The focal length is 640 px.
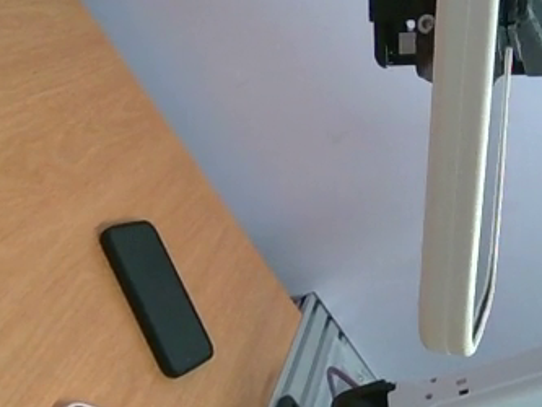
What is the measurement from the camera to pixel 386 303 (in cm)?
86.7

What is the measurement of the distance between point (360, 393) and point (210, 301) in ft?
0.623

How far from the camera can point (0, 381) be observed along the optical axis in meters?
0.417

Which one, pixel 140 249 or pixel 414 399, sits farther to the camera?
pixel 140 249

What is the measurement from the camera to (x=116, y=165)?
25.51 inches

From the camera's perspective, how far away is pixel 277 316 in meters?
0.773

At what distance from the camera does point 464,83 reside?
13.1 centimetres

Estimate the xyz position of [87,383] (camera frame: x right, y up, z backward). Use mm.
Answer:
(-142, -139, -478)

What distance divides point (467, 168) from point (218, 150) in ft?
2.295

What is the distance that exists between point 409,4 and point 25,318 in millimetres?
352

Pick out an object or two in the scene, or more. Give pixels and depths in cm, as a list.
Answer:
- phone case (451, 188): 13.5 cm

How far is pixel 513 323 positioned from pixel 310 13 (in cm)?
46.9

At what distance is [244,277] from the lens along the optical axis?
754mm

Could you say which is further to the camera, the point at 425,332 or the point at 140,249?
the point at 140,249

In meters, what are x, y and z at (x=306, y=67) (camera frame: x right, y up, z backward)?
(0.042, 0.158, -0.762)

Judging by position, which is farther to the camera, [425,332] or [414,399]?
[414,399]

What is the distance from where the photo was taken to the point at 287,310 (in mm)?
800

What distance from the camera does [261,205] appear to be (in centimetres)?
84.1
